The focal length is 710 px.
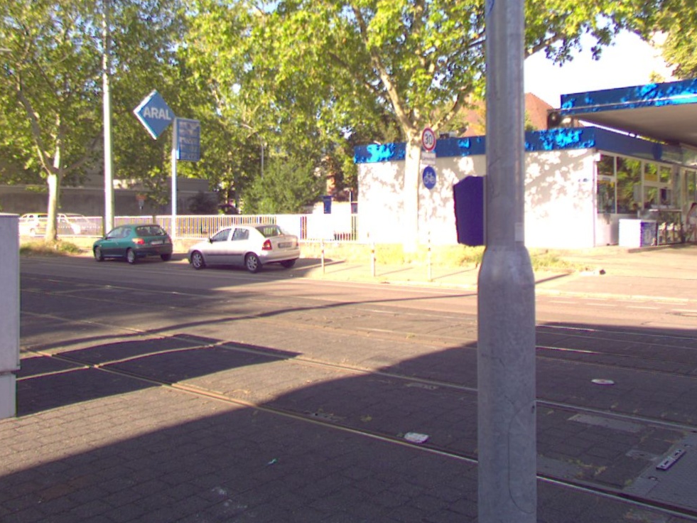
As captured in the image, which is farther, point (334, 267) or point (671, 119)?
point (671, 119)

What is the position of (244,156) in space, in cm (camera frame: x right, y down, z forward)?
(-933, -907, 6224)

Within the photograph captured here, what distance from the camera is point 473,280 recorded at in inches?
700

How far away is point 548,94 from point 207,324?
7835 millimetres

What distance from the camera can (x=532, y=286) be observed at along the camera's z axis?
1648 cm

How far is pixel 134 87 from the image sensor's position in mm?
30874

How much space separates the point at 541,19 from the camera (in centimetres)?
189

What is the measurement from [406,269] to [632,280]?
624cm

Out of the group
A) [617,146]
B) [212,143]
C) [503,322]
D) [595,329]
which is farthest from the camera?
[212,143]

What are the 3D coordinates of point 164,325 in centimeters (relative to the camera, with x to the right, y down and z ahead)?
(-237, 79, 911)

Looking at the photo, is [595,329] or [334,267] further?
[334,267]

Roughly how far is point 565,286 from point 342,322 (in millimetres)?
8317

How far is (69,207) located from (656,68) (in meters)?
43.6

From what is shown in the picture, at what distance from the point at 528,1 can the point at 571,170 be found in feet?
74.3

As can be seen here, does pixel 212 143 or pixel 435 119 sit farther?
pixel 212 143

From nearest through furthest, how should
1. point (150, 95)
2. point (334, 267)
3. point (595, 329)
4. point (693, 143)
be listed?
point (595, 329), point (334, 267), point (693, 143), point (150, 95)

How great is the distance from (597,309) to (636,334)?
3.40 meters

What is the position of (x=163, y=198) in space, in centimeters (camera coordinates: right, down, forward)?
(-1444, -476, 5438)

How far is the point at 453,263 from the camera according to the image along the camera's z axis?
20087 millimetres

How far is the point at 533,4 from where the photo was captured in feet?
6.15

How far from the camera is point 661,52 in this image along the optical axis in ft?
172

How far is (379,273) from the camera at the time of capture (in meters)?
19.8

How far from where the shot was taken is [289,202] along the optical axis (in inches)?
1263
